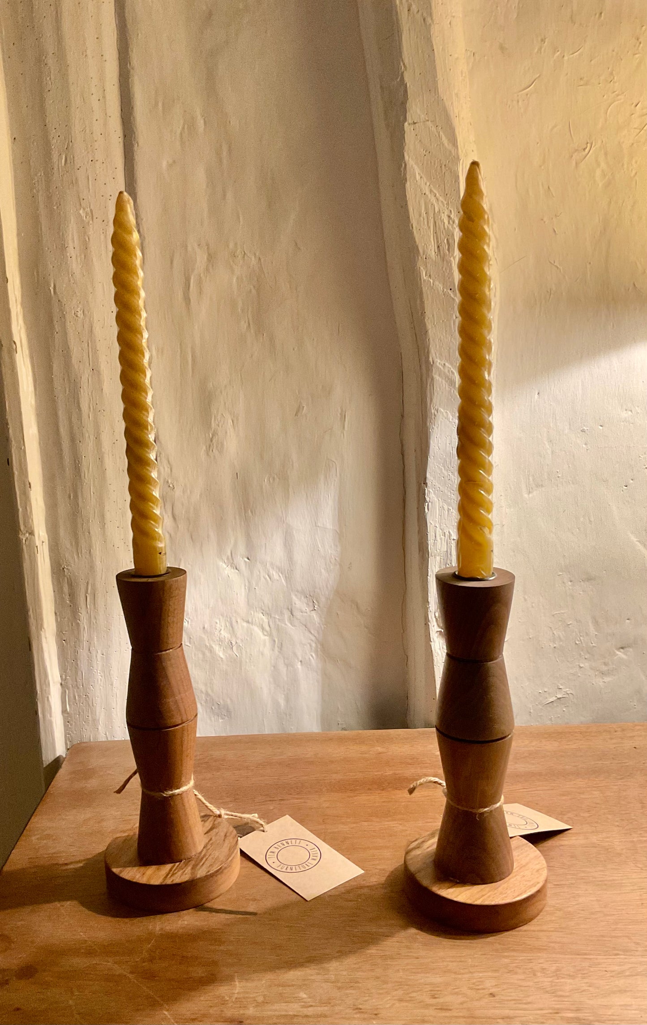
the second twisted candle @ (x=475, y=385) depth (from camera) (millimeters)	539
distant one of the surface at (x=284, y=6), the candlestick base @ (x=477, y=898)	surface at (x=284, y=6)
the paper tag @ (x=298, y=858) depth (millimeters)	633
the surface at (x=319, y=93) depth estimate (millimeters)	771
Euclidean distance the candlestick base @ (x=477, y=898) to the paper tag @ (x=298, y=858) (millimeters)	123
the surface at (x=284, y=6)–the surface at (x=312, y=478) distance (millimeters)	351
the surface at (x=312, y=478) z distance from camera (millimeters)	815
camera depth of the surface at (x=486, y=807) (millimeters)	565
